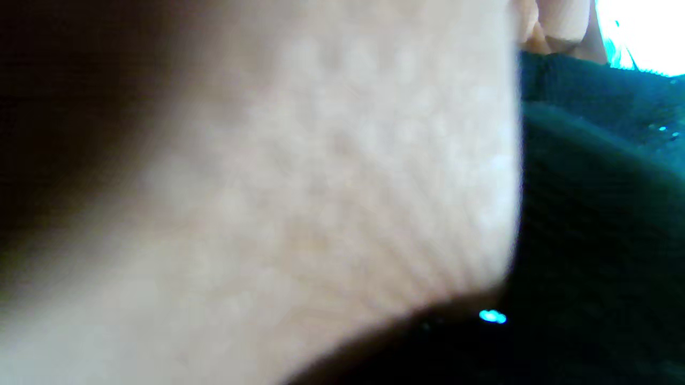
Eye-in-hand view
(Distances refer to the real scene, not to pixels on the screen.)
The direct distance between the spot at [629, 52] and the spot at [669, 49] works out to 10.6 cm.
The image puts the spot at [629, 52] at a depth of 79.2 cm.
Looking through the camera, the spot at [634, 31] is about 78.5 cm away.
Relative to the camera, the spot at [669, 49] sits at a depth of 77.8 cm.
